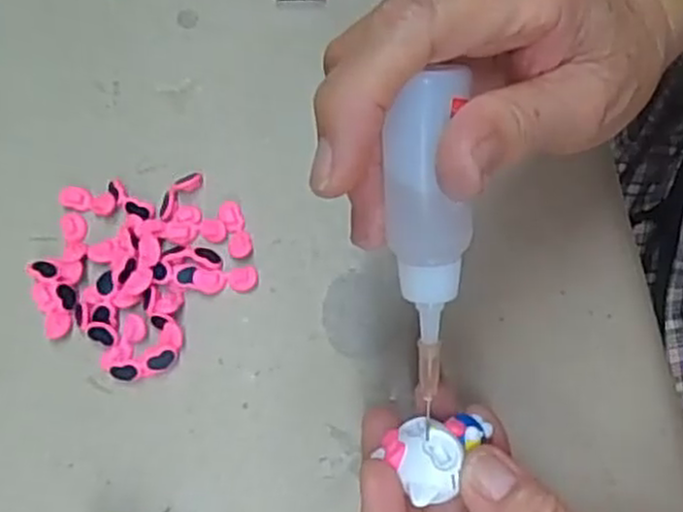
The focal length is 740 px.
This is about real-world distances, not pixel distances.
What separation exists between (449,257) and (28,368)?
19.0 cm

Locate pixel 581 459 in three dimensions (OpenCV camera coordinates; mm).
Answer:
(89, 75, 272)

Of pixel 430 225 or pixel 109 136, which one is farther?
pixel 109 136

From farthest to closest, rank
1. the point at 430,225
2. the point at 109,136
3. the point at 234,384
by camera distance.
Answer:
the point at 109,136
the point at 234,384
the point at 430,225

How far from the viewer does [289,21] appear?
1.124 feet

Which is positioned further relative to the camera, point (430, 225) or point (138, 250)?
point (138, 250)

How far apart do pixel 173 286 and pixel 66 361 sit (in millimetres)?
49

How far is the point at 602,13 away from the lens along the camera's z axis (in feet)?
0.626

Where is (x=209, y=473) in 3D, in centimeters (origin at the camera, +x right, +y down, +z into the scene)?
(-4.6, 7.8, 28.6)

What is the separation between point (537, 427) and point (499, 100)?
0.479 ft

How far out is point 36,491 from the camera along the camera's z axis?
11.60 inches

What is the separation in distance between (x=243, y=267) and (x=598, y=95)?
0.532ft

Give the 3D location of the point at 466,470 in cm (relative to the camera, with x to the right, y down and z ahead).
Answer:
(3.6, 6.1, 21.6)

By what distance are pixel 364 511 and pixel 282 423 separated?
79 mm

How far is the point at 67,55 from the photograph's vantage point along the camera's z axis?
35.0cm

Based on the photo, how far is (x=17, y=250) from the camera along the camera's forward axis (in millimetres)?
323

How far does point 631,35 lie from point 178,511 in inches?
8.79

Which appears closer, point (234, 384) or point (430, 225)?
point (430, 225)

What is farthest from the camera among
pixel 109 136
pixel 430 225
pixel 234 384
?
pixel 109 136

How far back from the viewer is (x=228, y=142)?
32.7 cm

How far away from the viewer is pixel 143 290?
0.303 m

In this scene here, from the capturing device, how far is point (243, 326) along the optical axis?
30.2 cm

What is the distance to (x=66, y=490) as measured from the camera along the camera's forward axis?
0.962 feet
